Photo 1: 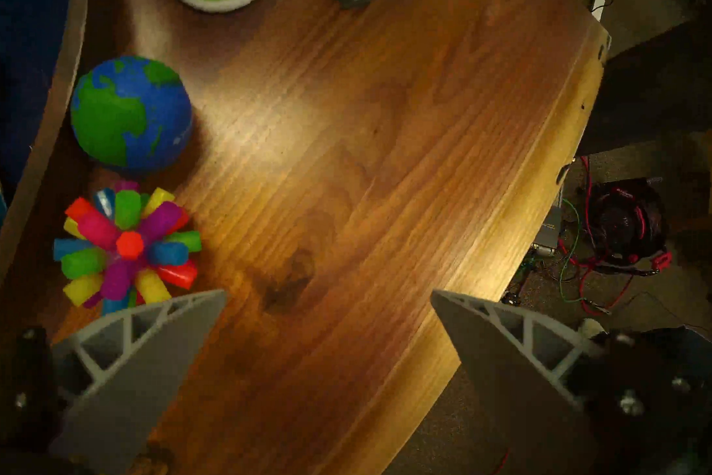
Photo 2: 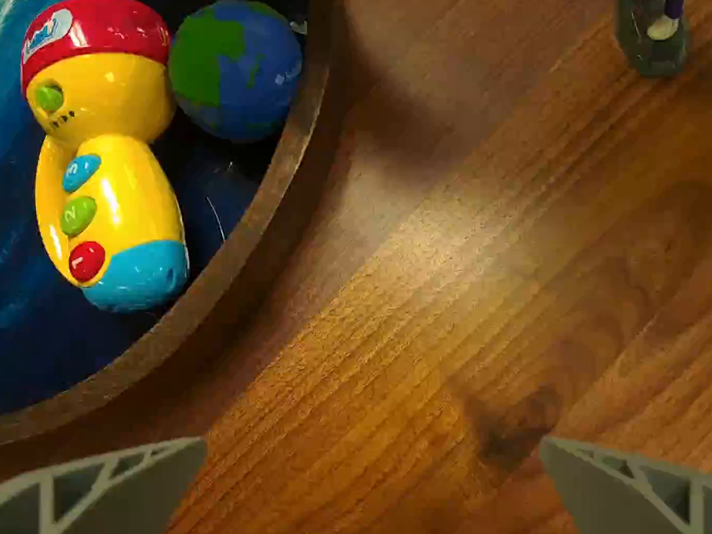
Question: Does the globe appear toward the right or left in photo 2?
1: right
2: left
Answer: 2

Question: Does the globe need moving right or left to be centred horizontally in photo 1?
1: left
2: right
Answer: 2

